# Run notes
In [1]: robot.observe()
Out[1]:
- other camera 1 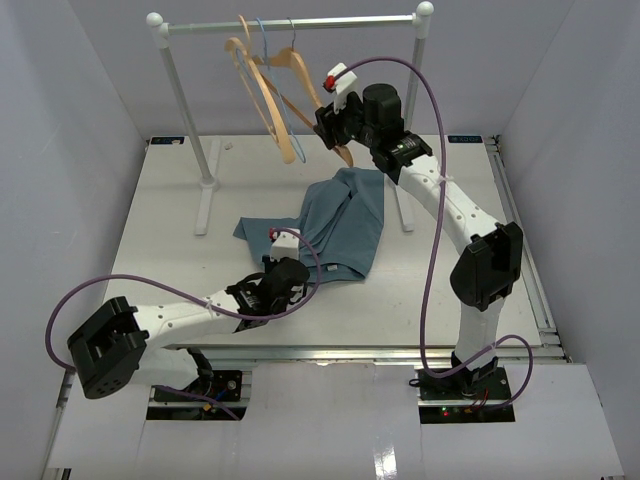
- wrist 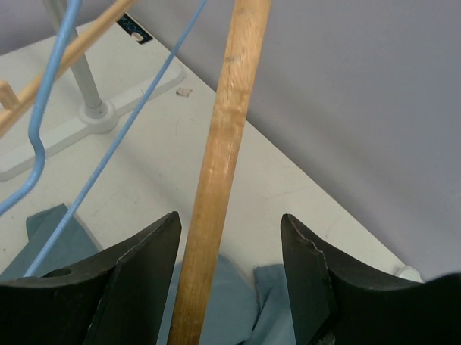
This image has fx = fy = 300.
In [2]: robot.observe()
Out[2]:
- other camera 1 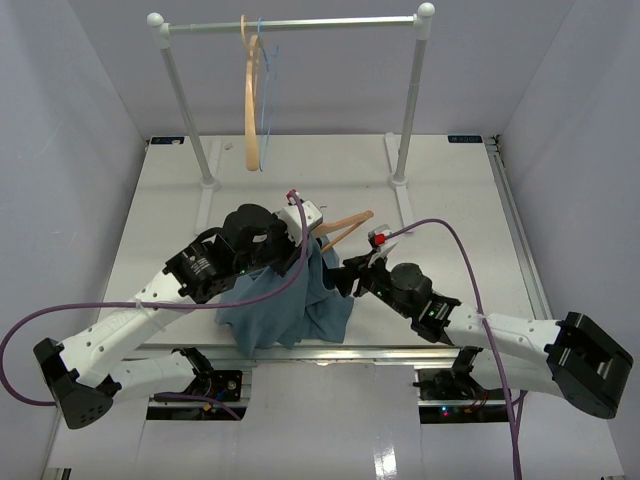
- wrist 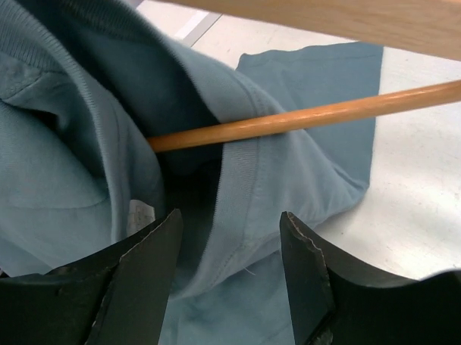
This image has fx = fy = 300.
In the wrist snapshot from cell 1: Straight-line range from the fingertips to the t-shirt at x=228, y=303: 0.272 m.
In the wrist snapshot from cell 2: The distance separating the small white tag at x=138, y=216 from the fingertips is 0.046 m.
